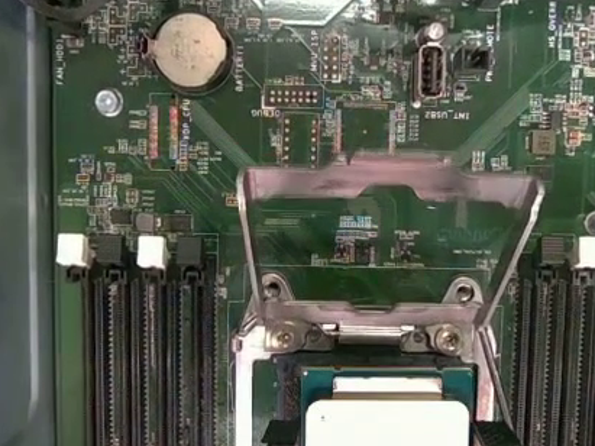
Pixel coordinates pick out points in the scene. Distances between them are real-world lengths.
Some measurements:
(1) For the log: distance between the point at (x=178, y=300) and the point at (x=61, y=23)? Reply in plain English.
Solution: I'd say 0.084 metres.
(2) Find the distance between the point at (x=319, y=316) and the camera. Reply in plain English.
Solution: It's 0.163 metres away.
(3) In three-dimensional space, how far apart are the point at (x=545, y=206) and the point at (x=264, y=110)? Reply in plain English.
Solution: Approximately 0.086 metres.
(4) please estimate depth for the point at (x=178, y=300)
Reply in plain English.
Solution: About 0.168 metres.
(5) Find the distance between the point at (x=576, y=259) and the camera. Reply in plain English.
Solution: About 0.146 metres from the camera.
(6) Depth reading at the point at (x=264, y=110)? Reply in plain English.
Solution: I'd say 0.166 metres.
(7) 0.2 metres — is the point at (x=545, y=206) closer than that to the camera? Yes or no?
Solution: Yes
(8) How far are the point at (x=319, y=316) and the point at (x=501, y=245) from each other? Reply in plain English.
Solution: About 0.057 metres.
